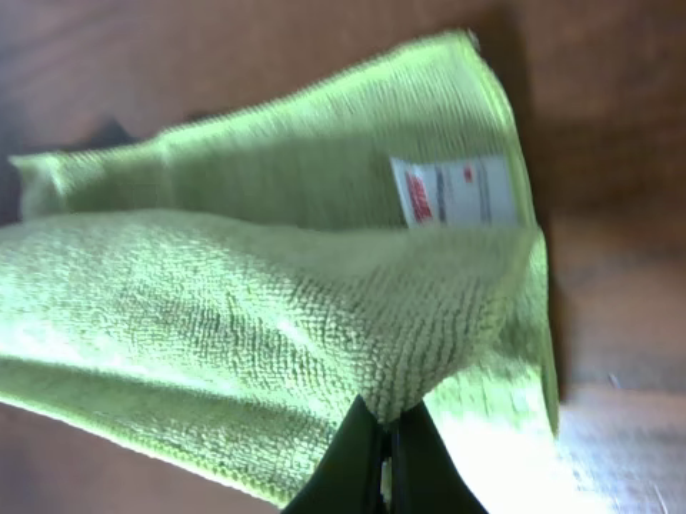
depth to the spot at pixel (369, 194): 15.6 cm.
the spot at pixel (558, 270) depth from viewpoint: 12.8 cm.
depth reading for the spot at pixel (558, 230): 12.7 cm.
